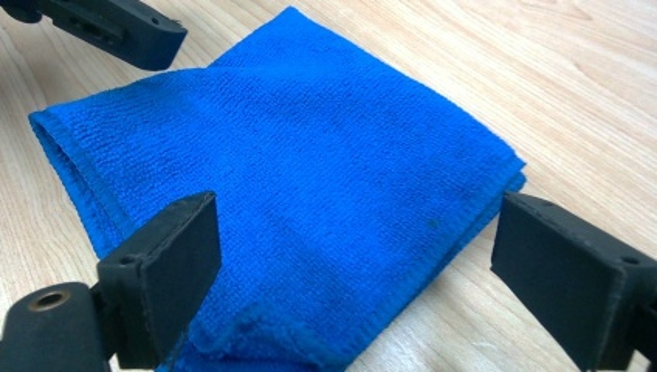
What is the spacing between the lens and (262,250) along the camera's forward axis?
4.72 inches

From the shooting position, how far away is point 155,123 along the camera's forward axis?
0.453ft

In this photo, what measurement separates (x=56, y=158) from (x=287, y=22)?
0.404 feet

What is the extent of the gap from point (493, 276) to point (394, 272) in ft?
0.144

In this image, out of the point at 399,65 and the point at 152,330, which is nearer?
the point at 152,330

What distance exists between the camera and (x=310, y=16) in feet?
0.742

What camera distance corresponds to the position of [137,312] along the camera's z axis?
0.061m

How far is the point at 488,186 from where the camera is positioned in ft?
0.396

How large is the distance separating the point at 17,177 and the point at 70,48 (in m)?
0.100

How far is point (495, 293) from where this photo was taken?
125 millimetres

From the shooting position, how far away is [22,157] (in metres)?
0.165

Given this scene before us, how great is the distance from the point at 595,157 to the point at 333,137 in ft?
0.410

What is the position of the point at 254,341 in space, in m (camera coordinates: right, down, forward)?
(-0.022, 0.048, 0.103)

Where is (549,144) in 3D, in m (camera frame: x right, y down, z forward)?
(0.107, -0.020, 0.162)

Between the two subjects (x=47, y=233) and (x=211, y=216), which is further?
(x=47, y=233)

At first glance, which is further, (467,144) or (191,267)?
(467,144)

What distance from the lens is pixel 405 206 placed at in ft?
0.410
